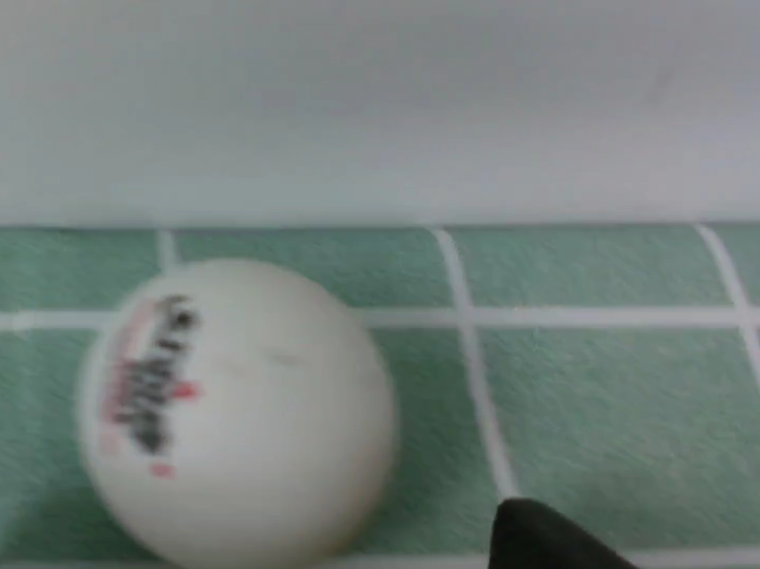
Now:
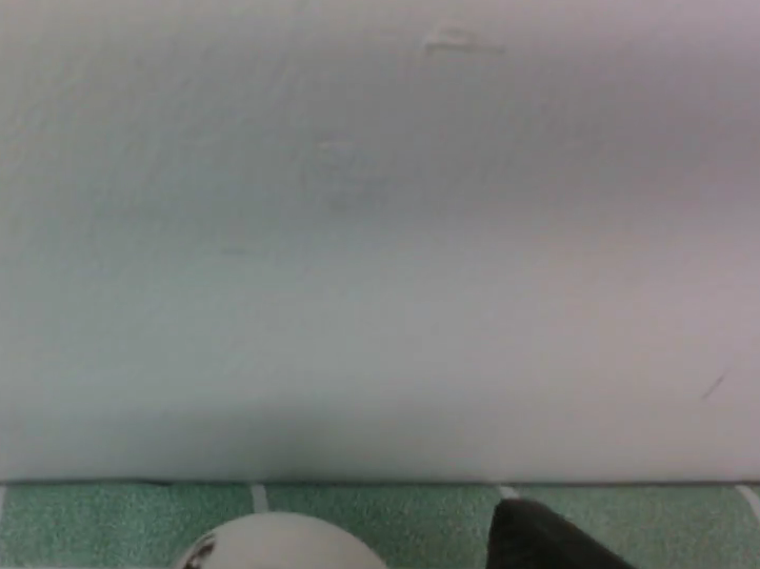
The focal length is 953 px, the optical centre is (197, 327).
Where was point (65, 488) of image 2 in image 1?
out of view
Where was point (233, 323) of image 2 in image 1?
[111, 4]
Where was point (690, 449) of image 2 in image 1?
[640, 183]
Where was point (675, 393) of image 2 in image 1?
[621, 105]
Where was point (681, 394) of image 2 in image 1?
[629, 107]
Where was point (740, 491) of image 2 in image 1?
[695, 229]
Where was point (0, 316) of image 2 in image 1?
out of view
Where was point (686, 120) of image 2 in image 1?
out of view
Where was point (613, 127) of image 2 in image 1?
out of view
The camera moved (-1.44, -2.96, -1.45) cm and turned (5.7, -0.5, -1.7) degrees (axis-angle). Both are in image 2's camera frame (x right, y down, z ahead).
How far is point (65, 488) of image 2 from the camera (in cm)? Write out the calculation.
Match in image 1: out of view, so can't triangulate
Depth ≈ 16.9 cm
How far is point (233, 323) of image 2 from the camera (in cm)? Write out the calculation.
Match in image 1: (111, 4)
Lens distortion: small
Corrected for the turn = (111, 4) rotated by (-5.7, 0.5, 1.7) degrees = (130, 105)
Parallax in y = 105 - 323 = -218 px
Pixels from centre = 105 - 327 = -222 px
Depth = (focal length · move down - pixels from centre · move ahead) / parallax = (953 · (-2.96) - (-222) · (-1.45)) / (-218) = (-2820.88 - 321.9) / (-218) = -3142.78 / (-218) = 14.4 cm
